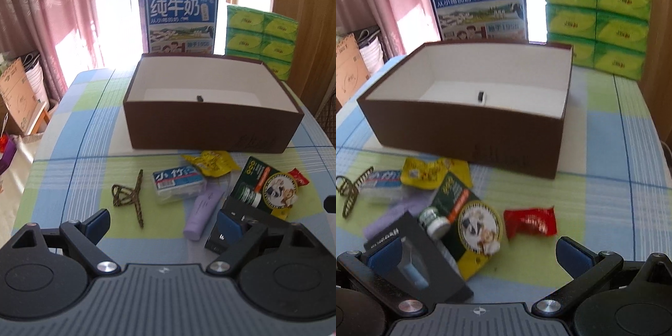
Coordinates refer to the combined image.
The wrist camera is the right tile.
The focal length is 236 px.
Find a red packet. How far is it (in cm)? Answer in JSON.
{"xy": [530, 222], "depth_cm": 27.9}
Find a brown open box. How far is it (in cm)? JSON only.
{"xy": [467, 131], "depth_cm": 33.1}
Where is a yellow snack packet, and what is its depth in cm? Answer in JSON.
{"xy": [433, 170], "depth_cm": 36.7}
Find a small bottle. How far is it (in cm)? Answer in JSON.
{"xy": [438, 226], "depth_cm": 27.8}
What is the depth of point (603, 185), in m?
0.33
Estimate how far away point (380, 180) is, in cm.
35.3
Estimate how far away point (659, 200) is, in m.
0.29
